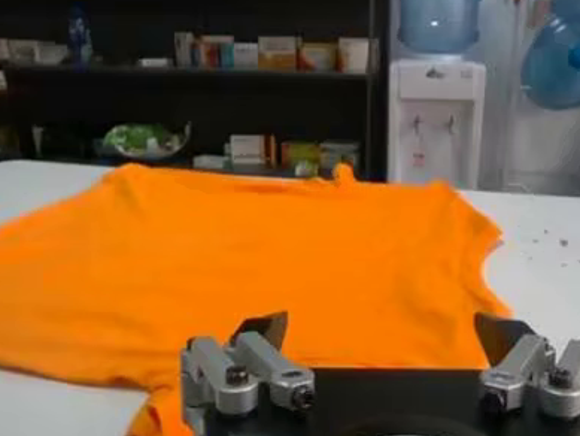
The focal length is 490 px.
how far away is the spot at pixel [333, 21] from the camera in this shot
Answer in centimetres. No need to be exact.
184
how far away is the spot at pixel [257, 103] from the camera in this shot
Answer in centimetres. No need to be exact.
205
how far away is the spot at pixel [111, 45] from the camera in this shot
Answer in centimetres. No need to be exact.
218
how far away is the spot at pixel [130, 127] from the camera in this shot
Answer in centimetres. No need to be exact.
207
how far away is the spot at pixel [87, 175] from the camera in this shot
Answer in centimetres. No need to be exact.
80
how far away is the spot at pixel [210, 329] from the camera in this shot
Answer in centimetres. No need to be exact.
39
